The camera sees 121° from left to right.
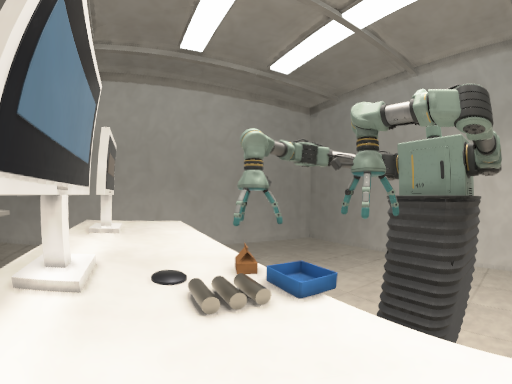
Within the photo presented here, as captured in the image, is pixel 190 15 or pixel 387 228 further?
pixel 387 228

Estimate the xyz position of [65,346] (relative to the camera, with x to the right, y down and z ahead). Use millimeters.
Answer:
(-293, 237, 234)

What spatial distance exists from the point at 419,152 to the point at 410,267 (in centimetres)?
40.4

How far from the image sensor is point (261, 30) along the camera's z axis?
2.959 meters

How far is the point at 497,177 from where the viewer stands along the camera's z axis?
2.205 meters

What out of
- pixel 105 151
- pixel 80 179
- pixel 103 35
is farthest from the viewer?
pixel 103 35

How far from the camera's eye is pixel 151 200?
424.6cm

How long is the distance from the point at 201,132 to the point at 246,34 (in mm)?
2225

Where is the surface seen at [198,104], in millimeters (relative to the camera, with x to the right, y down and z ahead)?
(-1189, -1810, 4681)

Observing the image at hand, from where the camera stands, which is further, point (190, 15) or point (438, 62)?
point (438, 62)

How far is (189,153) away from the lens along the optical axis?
460.4 cm

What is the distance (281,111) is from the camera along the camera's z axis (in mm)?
5649

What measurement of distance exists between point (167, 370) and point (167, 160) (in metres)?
4.517

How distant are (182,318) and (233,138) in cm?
485.8

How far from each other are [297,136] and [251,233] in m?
2.634

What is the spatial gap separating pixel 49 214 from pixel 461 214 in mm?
1159

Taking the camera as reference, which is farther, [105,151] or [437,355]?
[105,151]

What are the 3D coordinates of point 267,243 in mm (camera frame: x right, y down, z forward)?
(249, 1116, 5152)

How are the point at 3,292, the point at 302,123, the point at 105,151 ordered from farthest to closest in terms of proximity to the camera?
1. the point at 302,123
2. the point at 105,151
3. the point at 3,292

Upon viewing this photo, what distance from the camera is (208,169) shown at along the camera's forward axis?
478.9cm

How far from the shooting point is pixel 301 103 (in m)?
5.802

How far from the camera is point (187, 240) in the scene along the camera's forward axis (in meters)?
1.233

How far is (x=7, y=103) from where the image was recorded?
7.85 inches
